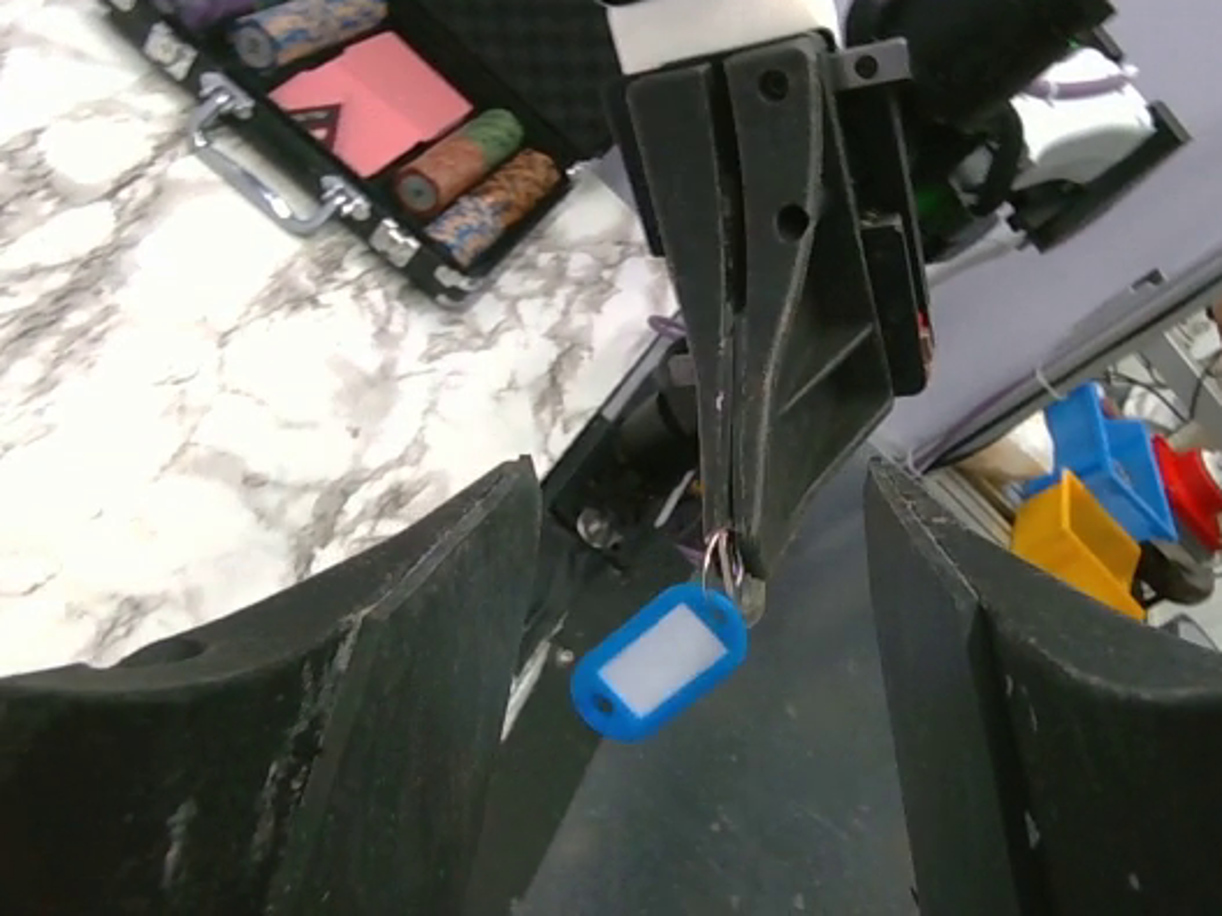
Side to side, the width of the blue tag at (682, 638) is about 2.1 centimeters.
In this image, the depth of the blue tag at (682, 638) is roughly 18.9 centimeters.
